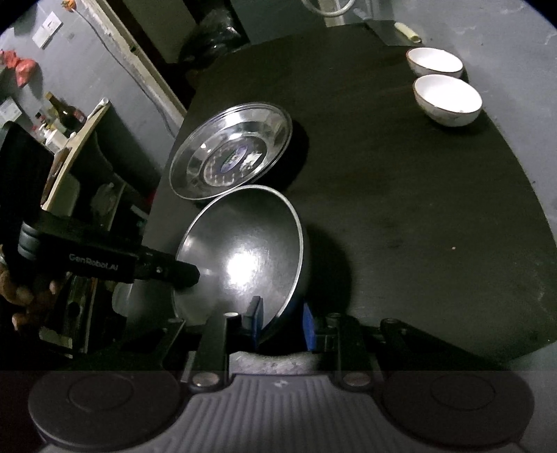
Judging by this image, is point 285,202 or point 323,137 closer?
point 285,202

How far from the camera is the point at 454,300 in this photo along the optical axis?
0.17 meters

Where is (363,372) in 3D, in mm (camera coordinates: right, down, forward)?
(21, 34, 57)

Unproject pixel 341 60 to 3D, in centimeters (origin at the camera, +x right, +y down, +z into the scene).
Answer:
(10.5, -30.7, 36.2)

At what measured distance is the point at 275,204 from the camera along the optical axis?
178 mm

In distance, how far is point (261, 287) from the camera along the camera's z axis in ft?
0.59

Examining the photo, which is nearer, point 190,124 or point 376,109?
point 376,109

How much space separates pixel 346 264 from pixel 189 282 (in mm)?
128

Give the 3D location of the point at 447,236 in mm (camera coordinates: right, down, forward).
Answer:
(144, -2, 191)

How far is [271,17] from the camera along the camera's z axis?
2.767 ft

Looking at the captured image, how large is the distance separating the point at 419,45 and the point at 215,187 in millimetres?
459

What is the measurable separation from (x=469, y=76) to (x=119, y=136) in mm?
1394

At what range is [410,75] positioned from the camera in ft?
0.98

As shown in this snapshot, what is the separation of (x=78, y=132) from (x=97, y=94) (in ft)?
0.72

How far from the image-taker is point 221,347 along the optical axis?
0.230 ft

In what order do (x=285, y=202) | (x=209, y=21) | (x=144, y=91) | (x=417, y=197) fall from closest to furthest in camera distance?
1. (x=285, y=202)
2. (x=417, y=197)
3. (x=144, y=91)
4. (x=209, y=21)

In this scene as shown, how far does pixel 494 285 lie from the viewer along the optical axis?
0.16 meters

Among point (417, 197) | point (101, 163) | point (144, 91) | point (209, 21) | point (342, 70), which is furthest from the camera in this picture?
point (209, 21)

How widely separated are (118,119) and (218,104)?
940 mm

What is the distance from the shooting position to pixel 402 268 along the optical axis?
19.3 cm

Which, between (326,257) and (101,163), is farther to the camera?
(101,163)

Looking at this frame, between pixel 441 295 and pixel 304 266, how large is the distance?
0.12 metres

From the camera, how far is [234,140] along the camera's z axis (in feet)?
1.03
